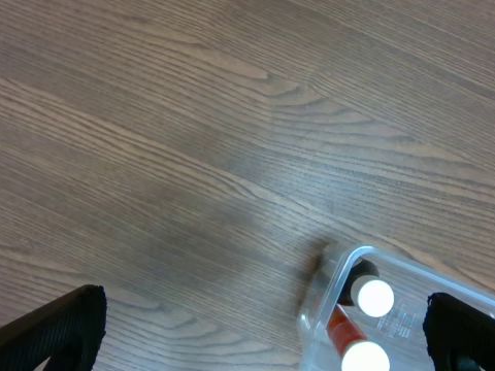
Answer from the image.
[INFO] tool-frame planar fingertip move to the container at (394, 330): right: 15cm, down: 24cm
[INFO] the white cap at (371, 292) offset left or right of the jaws: right: 9cm
[INFO] gripper advance to level with the container at (394, 330): 20cm
[INFO] tool tip to the white cap at (371, 292) along axis: 13cm
